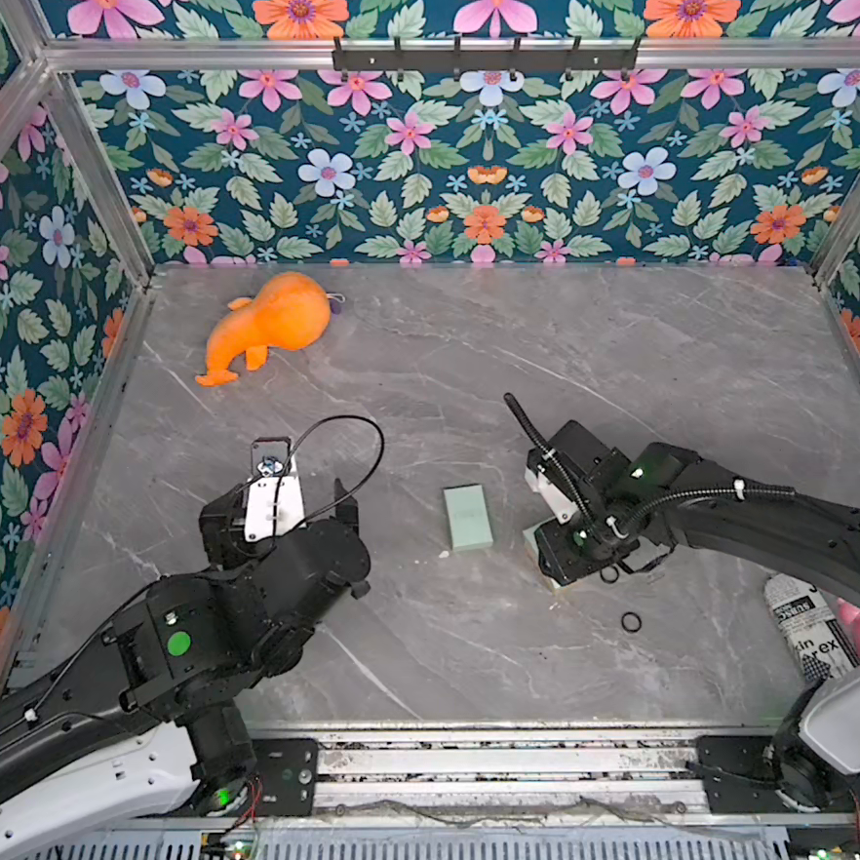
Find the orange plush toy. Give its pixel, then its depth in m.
(290, 312), 1.082 m
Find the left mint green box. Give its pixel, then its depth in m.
(466, 511), 0.920 m
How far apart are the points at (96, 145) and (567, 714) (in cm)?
100.5
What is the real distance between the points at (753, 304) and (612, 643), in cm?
62.1
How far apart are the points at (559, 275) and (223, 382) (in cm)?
57.7
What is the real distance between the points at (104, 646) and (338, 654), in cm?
41.4
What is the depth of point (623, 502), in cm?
62.1
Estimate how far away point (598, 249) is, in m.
1.24
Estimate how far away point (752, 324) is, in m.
1.16
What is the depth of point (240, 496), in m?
0.69
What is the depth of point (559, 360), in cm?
110.8
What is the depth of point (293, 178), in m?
1.12
